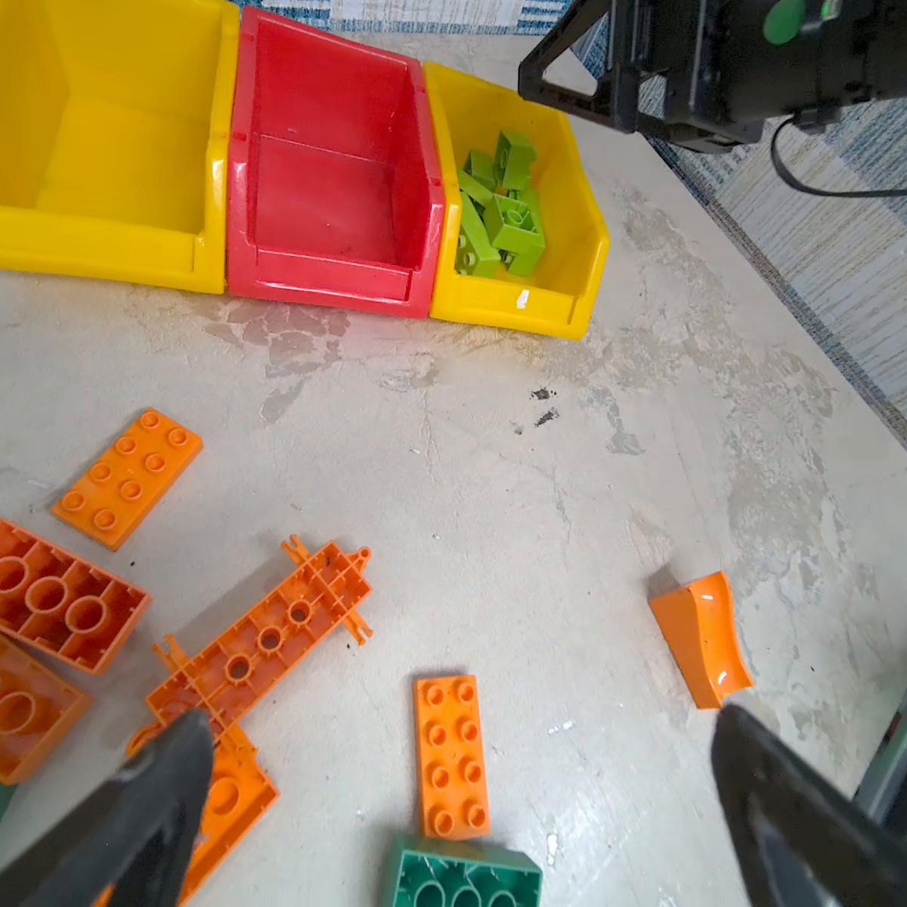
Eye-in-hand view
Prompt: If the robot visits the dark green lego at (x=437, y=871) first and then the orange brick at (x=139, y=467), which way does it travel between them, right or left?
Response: left

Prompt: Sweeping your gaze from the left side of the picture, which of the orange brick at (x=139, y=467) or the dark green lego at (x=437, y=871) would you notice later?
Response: the dark green lego

